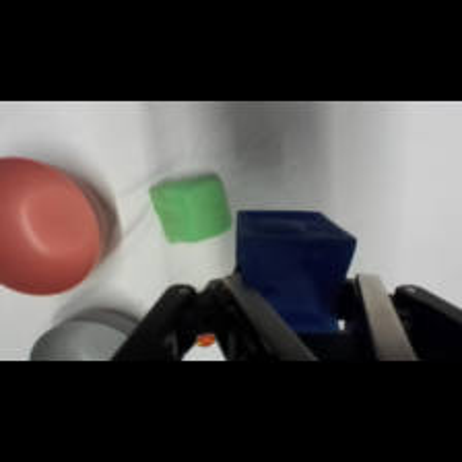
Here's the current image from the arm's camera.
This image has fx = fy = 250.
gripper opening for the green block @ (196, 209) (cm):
9
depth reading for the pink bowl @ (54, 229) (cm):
36
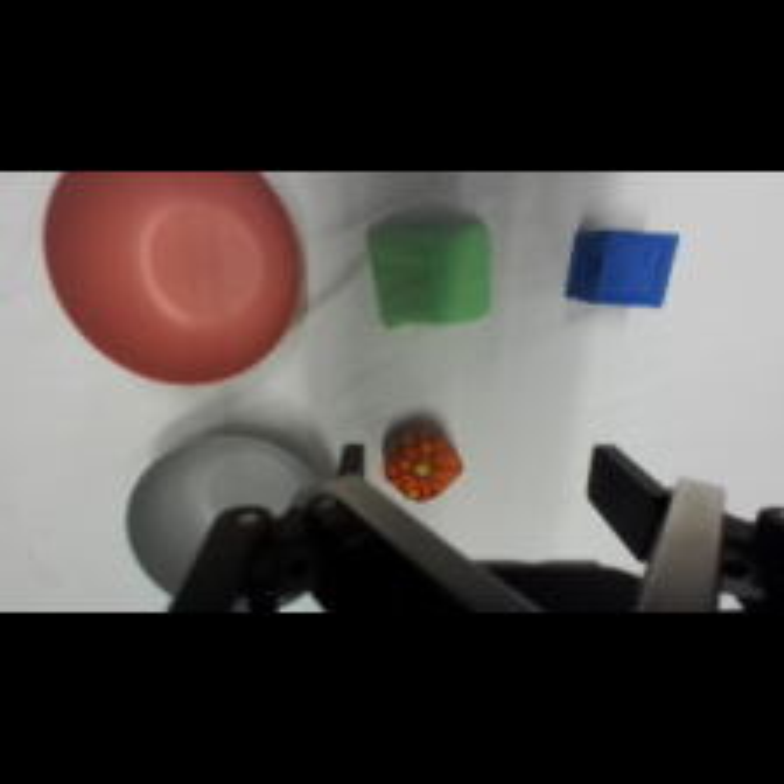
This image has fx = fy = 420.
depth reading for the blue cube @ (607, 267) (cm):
32
